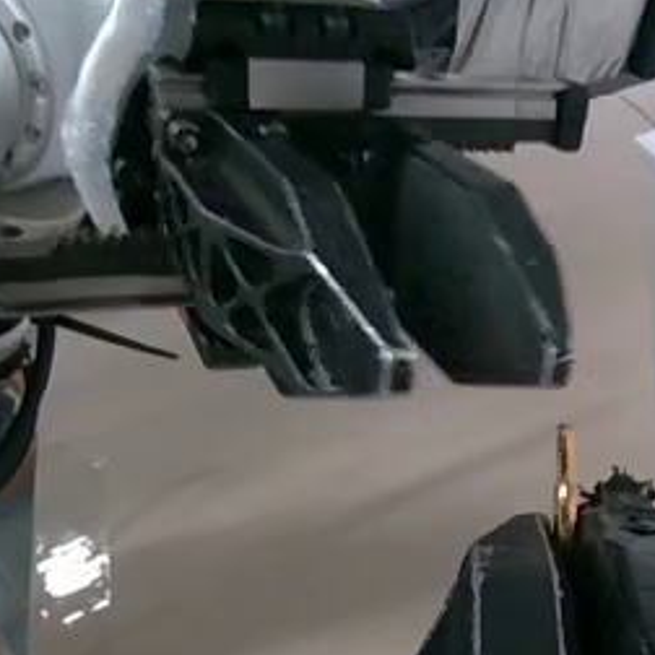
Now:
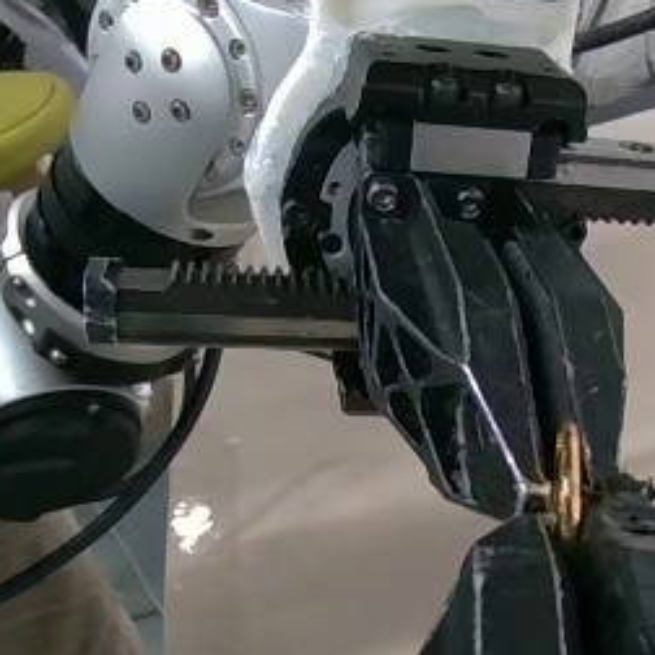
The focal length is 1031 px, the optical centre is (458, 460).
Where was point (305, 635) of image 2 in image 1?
[167, 650]
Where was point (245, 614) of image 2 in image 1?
[104, 633]
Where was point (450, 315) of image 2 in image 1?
moved
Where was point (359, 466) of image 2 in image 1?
[223, 479]
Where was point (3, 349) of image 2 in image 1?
out of view
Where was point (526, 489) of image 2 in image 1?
moved
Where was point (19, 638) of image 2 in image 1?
out of view
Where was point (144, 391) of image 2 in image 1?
out of view
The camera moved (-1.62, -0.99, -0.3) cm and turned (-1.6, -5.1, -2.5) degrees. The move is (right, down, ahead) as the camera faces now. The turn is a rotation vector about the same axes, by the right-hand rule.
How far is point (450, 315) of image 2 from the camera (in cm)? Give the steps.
Match in image 1: it moved, so can't triangulate
Depth ≈ 13.1 cm
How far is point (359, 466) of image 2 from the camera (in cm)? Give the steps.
Match in image 1: (223, 479)
Lens distortion: small
Without the rotation = (223, 479) rotated by (1.6, 5.1, 2.5) degrees = (318, 442)
Parallax in x = 318 - 359 = -41 px
Pixels from centre = 318 - 458 = -140 px
Depth = (focal length · move right - pixels from centre · move ahead) / parallax = (1031 · (-1.62) - (-140) · (-0.3)) / (-41) = (-1670.22 - 42) / (-41) = -1712.22 / (-41) = 41.8 cm
